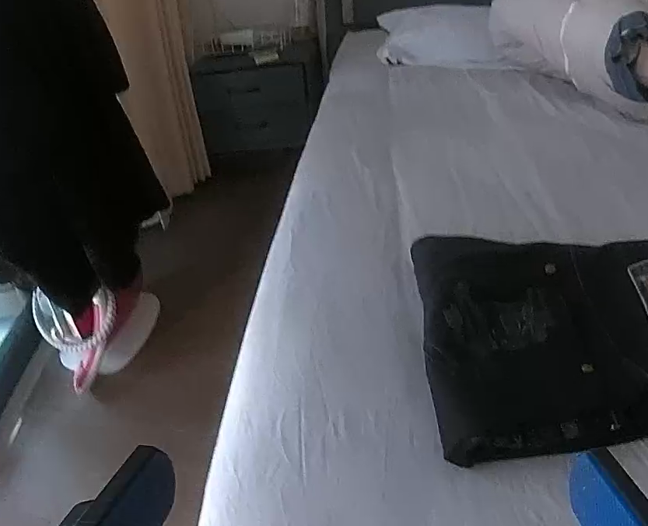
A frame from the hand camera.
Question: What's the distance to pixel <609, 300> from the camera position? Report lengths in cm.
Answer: 43 cm

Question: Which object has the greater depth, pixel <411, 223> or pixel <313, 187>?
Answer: pixel <313, 187>

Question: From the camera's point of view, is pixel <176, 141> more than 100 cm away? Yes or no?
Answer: yes

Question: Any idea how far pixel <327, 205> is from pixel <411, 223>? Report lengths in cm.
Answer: 12 cm

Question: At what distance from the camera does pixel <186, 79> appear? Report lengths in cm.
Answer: 166 cm

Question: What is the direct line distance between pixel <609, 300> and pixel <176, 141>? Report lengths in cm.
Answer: 161 cm

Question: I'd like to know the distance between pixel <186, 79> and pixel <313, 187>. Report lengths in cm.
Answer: 122 cm

